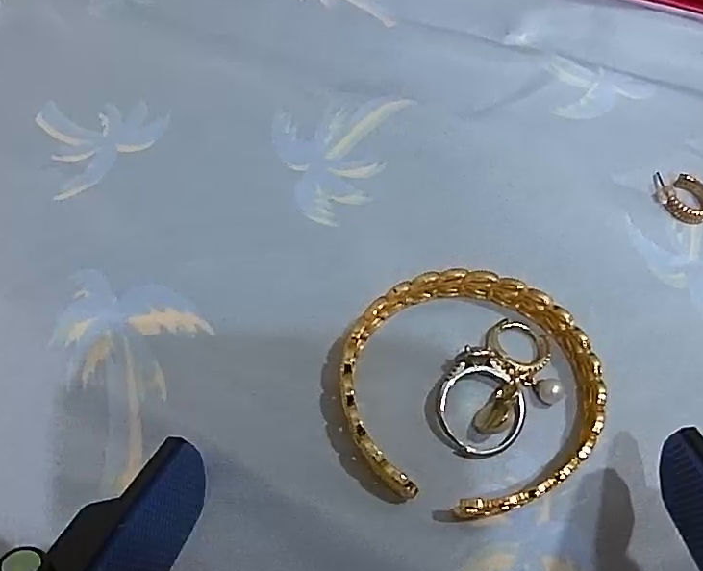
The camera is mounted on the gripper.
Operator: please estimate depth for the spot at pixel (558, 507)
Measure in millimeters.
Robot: 116
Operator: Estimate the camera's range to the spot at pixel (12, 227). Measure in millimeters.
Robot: 155
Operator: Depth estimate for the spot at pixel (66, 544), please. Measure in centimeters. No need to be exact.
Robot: 8
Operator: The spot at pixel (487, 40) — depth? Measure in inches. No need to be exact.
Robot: 8
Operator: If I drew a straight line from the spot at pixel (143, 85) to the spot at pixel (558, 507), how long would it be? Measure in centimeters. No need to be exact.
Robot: 18
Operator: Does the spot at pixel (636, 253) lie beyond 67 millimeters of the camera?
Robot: yes
